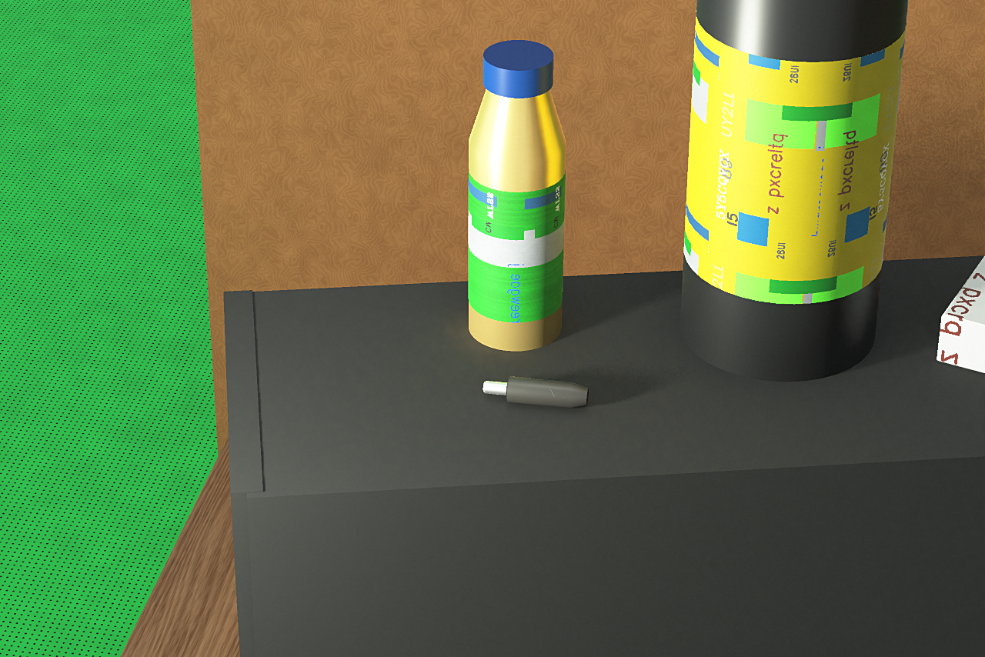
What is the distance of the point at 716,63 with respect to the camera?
107.3cm

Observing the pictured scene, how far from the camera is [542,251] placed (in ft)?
3.706

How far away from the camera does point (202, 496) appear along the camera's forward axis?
2.067m

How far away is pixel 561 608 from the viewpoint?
1.104 metres

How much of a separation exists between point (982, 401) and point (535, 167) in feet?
0.719

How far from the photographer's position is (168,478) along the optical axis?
11.148ft

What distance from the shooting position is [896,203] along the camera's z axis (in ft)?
6.291

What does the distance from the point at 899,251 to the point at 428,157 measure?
36.3 cm

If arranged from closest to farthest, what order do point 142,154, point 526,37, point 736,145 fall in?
point 736,145
point 526,37
point 142,154

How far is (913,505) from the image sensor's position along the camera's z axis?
1.094m

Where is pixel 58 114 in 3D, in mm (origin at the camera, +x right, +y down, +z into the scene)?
(-720, -355, 4285)

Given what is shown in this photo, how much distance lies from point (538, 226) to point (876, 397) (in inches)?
6.47

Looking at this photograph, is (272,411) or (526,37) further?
(526,37)

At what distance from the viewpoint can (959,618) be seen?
3.707 feet

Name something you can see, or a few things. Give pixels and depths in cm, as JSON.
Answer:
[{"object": "plug", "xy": [539, 391], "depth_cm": 110.9}]

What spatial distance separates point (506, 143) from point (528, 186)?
2.2 cm

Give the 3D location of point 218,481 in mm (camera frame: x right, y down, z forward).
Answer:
(-221, 123, 2085)
